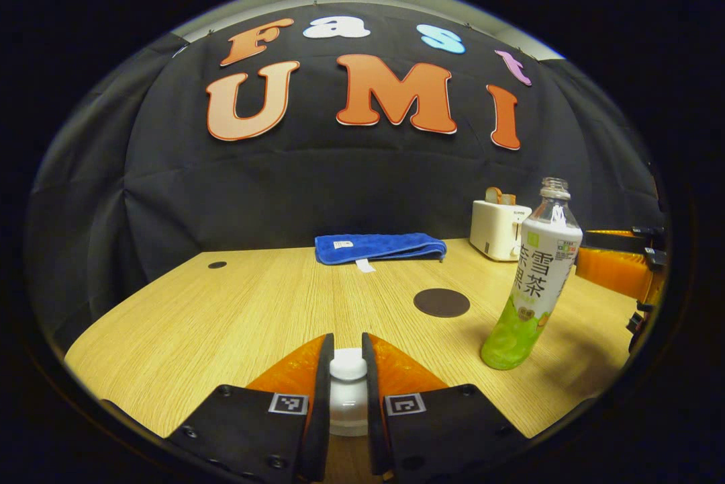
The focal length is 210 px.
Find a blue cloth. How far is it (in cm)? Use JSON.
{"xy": [340, 249], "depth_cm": 59.4}
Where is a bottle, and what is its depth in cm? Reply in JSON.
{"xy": [516, 325], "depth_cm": 14.7}
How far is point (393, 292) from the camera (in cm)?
40.2
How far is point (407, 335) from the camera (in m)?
0.267
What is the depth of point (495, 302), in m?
0.312
